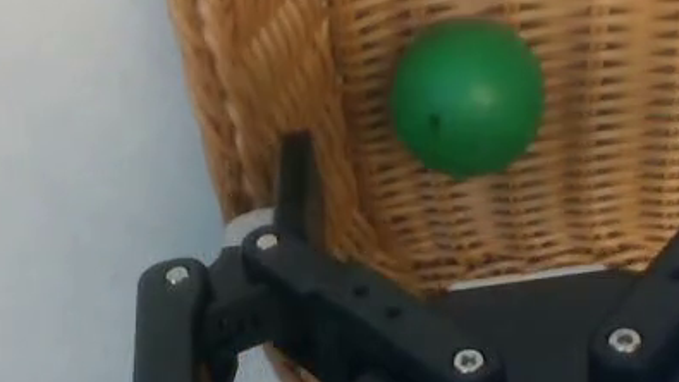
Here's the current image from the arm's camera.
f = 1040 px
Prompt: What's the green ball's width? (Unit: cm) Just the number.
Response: 4.2

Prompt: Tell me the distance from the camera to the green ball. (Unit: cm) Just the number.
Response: 28.2

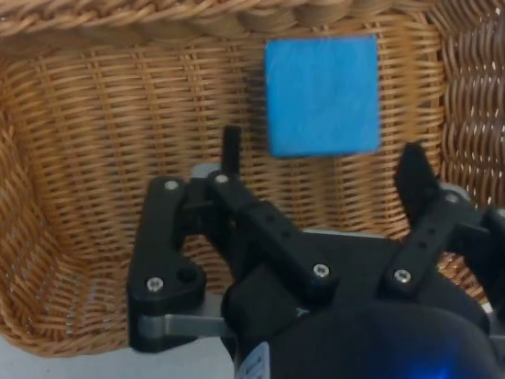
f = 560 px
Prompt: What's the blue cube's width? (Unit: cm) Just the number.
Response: 5.0

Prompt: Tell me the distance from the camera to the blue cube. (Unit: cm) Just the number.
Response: 24.8

